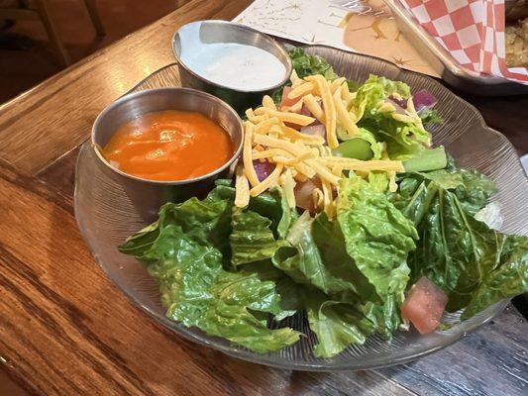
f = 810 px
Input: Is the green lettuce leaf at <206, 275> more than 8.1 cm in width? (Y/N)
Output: N
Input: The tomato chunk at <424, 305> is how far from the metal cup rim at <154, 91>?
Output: roughly 14.7 cm
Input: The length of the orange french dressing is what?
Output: roughly 5.4 cm
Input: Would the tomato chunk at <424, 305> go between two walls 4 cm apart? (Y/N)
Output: Y
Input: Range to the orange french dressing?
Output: roughly 34.1 cm
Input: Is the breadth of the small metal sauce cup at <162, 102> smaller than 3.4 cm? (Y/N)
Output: N
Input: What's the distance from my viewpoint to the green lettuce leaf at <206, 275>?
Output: roughly 31.3 cm
